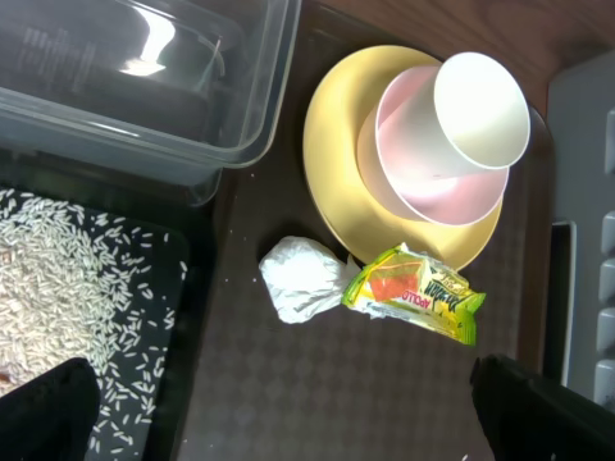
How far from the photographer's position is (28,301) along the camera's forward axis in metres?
0.223

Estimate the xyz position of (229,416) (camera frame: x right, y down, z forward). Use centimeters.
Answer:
(-5.0, 11.9, 26.3)

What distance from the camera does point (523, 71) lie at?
16.76 inches

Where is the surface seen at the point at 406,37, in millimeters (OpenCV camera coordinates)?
(86, -169, 369)

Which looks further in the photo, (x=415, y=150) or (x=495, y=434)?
(x=415, y=150)

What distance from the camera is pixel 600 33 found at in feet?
1.597

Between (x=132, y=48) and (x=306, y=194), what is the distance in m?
0.153

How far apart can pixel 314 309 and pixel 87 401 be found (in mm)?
198

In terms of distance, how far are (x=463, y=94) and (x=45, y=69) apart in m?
0.260

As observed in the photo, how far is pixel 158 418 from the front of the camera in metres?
0.246

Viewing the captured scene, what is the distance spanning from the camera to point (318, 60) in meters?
0.326

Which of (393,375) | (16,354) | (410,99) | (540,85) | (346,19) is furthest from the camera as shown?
(540,85)

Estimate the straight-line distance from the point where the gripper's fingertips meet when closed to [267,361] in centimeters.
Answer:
19.2

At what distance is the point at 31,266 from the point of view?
22.7 cm

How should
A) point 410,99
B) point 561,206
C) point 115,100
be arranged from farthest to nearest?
point 561,206 > point 410,99 > point 115,100

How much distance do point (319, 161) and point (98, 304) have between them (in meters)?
0.177

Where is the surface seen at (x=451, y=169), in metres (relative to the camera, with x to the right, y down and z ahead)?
(0.091, -0.039, 0.271)

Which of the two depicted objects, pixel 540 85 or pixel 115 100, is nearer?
pixel 115 100

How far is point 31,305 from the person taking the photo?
223 mm

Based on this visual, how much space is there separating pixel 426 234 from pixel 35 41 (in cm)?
30.4

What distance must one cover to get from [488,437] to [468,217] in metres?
0.234

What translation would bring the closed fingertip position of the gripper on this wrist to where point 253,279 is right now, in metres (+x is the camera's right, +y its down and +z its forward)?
(-0.031, -0.001, 0.186)

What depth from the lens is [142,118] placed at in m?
0.262

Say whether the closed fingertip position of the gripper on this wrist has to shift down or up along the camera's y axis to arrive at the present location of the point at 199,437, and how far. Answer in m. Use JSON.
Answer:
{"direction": "down", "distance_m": 0.094}

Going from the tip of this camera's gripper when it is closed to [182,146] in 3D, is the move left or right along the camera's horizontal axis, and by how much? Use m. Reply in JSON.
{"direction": "left", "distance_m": 0.047}

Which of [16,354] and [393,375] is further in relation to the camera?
[393,375]

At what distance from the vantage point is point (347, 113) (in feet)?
1.068
